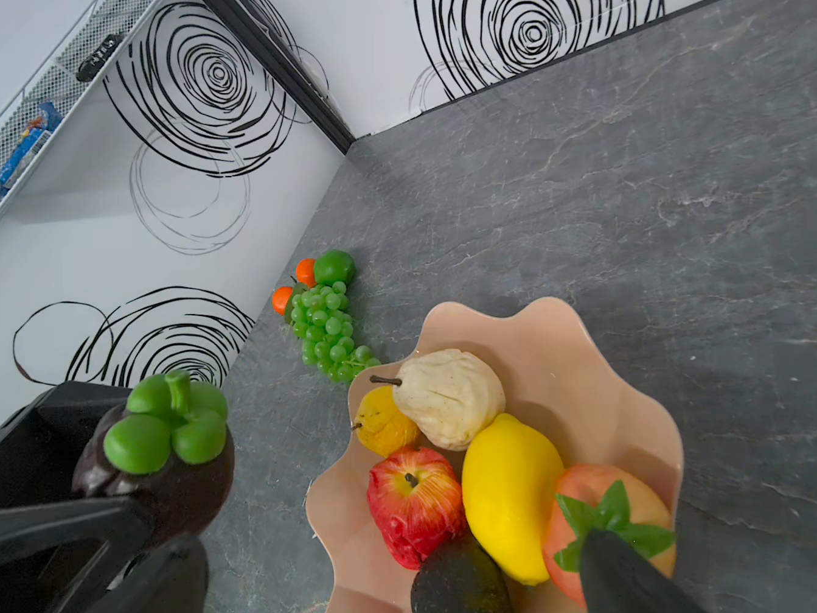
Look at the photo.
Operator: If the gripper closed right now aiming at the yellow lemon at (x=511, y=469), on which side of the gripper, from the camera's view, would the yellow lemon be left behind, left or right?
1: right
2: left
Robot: 1
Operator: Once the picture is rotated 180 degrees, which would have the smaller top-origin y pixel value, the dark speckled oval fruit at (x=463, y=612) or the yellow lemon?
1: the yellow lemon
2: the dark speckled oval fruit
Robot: 2
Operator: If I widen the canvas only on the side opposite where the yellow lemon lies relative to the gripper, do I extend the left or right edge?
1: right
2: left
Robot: 2
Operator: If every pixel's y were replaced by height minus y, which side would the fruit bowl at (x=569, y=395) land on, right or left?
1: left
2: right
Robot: 2
